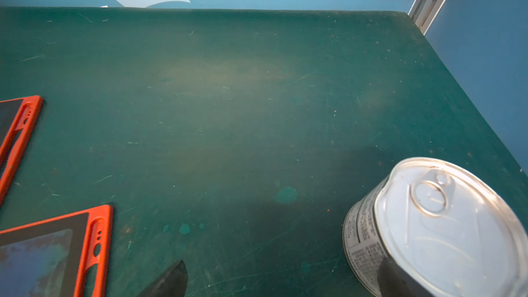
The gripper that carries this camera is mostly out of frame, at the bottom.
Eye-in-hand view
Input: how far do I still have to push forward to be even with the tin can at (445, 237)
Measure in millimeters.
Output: 14 mm
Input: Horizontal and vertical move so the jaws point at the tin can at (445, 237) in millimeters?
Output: Right 88 mm, then up 8 mm
